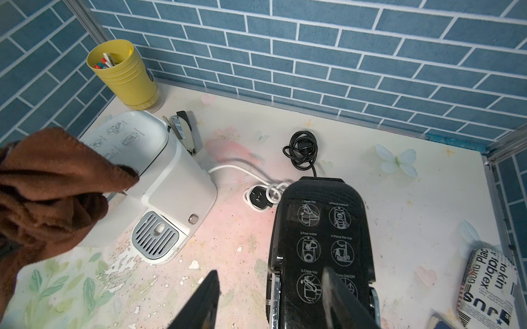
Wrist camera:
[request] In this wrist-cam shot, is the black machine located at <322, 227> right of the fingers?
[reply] Yes
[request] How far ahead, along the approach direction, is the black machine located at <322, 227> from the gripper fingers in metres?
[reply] The black machine located at <322, 227> is 0.084 metres ahead.
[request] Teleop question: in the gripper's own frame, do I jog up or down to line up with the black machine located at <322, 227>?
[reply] In gripper coordinates, pointing straight at the black machine located at <322, 227> requires the gripper to move down.
